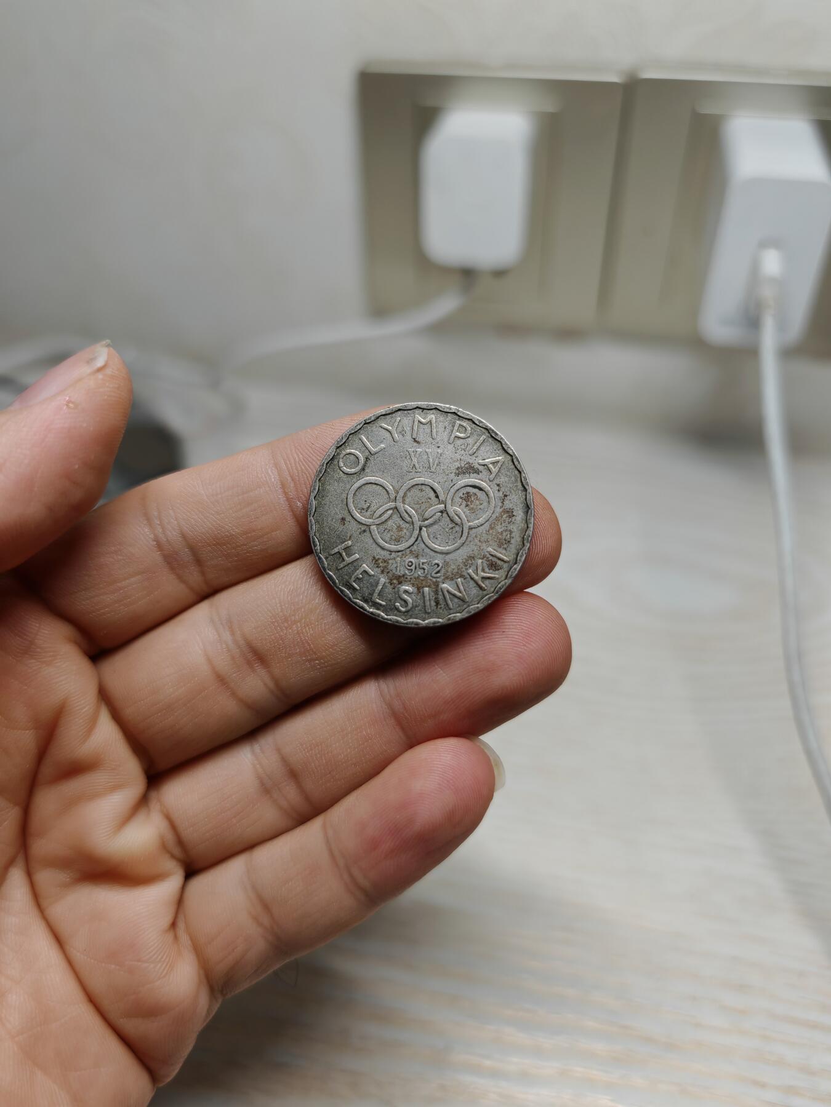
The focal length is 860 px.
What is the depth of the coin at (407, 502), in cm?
12.3
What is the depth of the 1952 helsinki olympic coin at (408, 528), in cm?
12.3
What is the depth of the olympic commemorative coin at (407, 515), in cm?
12.3
